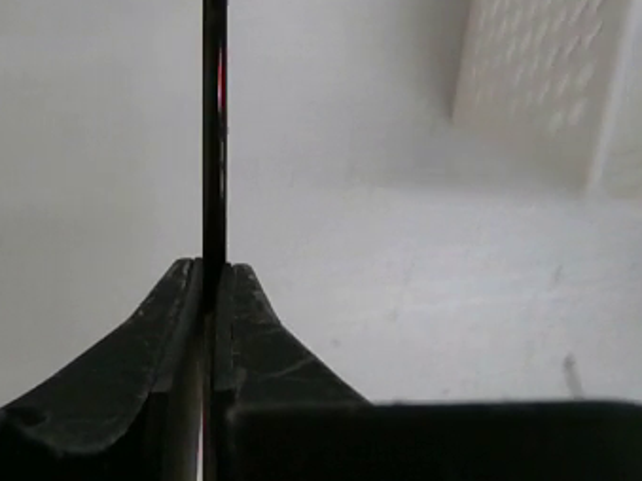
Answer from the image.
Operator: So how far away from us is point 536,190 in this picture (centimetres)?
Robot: 28.9cm.
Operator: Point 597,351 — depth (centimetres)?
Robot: 31.7cm.
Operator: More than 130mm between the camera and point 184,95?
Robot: Yes.
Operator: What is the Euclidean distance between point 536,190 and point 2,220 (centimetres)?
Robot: 20.0cm.
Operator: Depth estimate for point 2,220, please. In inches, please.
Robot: 10.3in.
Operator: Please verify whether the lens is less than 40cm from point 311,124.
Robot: Yes.
